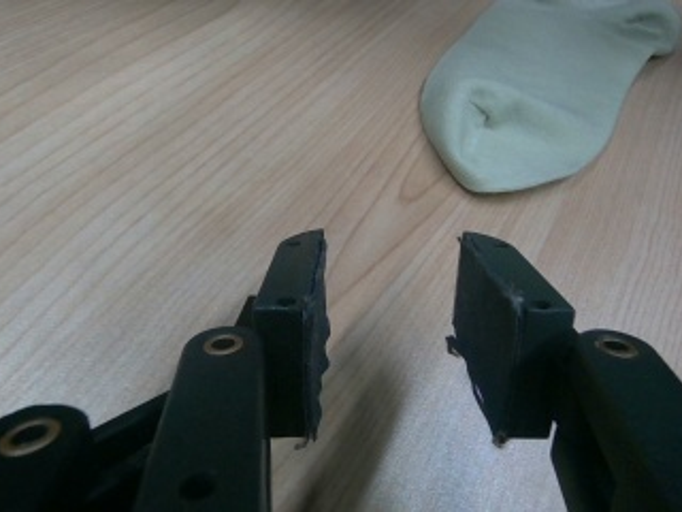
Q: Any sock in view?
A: yes
